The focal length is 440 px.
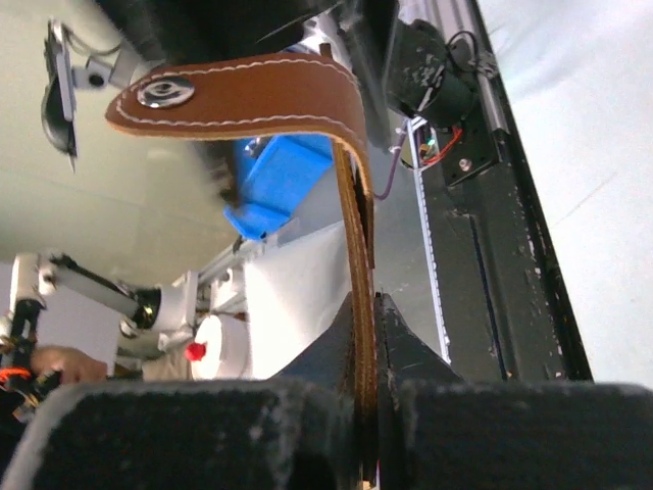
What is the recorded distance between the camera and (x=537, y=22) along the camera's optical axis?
18.59 inches

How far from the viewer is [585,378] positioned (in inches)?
13.57

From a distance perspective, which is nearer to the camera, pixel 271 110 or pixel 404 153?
pixel 271 110

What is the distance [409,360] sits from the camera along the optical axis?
0.08 m

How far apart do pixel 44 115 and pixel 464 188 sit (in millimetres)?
559

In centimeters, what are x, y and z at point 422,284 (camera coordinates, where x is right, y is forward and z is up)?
(11.5, 51.1, -4.7)

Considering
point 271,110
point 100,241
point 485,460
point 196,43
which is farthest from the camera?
point 100,241

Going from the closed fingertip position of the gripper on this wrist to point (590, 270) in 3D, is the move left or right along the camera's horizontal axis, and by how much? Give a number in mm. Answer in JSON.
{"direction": "right", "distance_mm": 215}

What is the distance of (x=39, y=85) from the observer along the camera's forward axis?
1233mm

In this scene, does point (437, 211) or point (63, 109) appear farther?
point (63, 109)

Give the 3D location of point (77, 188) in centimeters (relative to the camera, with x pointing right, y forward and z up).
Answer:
(-81.0, 151.8, 18.5)

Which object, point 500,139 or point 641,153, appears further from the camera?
point 500,139

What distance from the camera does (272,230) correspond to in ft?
2.69

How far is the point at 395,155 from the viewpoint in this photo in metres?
0.61

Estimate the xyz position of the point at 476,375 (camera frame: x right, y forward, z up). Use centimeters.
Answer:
(14.9, 42.0, -12.9)

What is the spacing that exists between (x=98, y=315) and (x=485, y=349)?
5.354ft

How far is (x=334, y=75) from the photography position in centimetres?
10.8

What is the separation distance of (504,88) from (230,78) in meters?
0.47

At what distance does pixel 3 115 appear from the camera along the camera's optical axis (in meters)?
1.28

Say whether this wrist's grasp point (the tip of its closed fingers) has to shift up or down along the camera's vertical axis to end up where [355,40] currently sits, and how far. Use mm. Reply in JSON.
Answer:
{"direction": "up", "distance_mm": 92}

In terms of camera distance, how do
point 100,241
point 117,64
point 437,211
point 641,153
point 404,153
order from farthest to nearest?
point 100,241, point 117,64, point 404,153, point 437,211, point 641,153

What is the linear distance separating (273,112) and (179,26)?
6.7 cm

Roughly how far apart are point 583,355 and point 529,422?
1.274 feet

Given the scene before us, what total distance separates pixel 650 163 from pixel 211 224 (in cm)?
157.6

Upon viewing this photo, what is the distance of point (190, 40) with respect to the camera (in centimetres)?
14.4

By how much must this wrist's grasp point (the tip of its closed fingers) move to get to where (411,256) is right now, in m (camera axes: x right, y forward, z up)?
(0.091, 0.389, 0.003)

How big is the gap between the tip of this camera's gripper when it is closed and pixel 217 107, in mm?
79
